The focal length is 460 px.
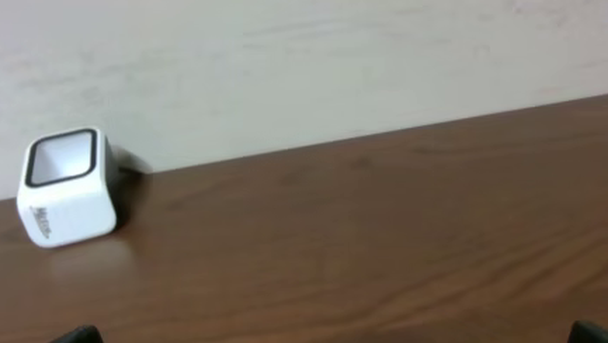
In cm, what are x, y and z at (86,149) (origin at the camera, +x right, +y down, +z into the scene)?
(-23.6, -2.3, 51.0)

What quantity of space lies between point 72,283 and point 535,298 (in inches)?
15.44

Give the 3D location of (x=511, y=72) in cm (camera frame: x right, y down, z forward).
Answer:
(27.2, -12.9, 58.6)

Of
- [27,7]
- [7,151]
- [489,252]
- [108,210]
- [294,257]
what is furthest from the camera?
[7,151]

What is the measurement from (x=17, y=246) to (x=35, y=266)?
0.060 meters

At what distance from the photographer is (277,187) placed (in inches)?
20.54

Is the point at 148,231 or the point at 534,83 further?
the point at 534,83

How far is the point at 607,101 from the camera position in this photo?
1.930 ft

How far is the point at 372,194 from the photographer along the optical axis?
0.474 meters

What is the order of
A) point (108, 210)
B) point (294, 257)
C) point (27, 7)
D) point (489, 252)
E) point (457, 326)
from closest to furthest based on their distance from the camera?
point (457, 326)
point (489, 252)
point (294, 257)
point (108, 210)
point (27, 7)

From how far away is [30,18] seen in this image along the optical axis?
524mm

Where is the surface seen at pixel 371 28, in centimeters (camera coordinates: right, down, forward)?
(8.2, -16.9, 55.1)

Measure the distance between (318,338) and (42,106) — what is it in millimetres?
454

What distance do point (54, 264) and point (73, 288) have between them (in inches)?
2.32

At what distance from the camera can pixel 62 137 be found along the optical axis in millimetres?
529

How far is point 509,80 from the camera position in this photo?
1.939 ft

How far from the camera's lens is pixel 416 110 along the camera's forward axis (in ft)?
1.966

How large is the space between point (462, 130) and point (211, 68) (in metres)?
0.324

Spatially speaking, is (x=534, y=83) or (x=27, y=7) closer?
(x=27, y=7)

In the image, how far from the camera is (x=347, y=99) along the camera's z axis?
58.6 cm

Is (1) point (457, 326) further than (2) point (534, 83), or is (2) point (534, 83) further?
(2) point (534, 83)

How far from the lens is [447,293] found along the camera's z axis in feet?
1.084

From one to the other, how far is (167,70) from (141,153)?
0.382ft
